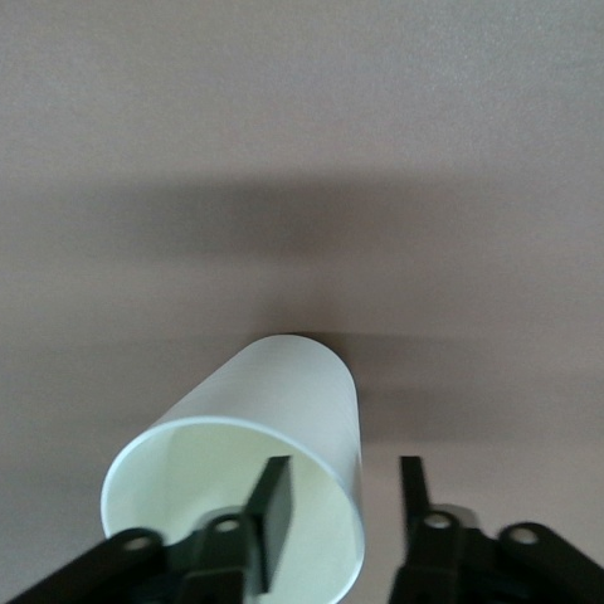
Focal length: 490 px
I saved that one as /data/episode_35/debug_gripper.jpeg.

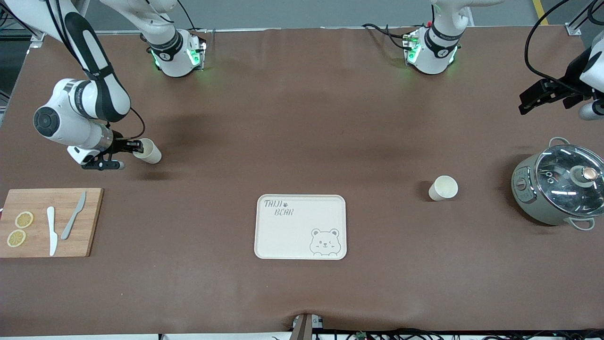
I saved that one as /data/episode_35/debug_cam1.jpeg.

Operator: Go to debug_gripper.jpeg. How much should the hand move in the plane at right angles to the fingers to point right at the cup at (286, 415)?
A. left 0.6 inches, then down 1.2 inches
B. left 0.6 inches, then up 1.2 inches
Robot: B
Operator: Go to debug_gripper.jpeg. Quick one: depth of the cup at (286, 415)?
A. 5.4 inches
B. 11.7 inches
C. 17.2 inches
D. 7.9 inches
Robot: A
